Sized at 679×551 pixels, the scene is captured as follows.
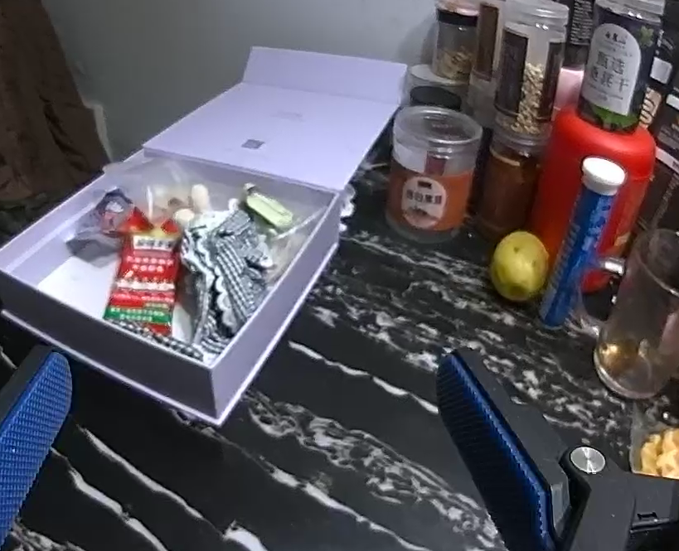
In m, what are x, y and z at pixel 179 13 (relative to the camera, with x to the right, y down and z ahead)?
(-0.257, -0.434, 0.737)

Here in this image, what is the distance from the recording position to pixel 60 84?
85.0 cm

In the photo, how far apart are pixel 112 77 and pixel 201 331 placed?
76.9 centimetres

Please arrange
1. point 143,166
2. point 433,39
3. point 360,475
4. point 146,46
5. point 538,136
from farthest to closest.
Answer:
1. point 146,46
2. point 433,39
3. point 143,166
4. point 538,136
5. point 360,475

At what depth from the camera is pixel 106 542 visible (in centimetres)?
24.7

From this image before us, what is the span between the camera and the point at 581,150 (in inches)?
14.66

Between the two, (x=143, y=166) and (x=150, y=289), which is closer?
(x=150, y=289)

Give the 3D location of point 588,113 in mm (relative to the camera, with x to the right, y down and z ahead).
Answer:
(211, -124, 373)

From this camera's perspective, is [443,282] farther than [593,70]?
Yes

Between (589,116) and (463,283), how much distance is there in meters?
0.183

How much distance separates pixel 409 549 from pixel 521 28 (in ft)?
1.308

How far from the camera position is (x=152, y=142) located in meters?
0.501

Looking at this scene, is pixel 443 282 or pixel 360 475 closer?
pixel 360 475

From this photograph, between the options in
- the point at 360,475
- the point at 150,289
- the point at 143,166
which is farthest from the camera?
the point at 143,166

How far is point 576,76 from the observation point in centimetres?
43.3

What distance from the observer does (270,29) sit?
2.263ft

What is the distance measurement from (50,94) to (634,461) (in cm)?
105.7

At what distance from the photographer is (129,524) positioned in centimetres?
25.9

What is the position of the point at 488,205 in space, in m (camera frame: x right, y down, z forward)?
(0.149, -0.066, 0.488)

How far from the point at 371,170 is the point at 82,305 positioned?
0.366 meters

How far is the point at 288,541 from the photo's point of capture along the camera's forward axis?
10.50 inches

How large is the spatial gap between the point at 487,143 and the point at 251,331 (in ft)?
1.015

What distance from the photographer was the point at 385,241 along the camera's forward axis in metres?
0.497
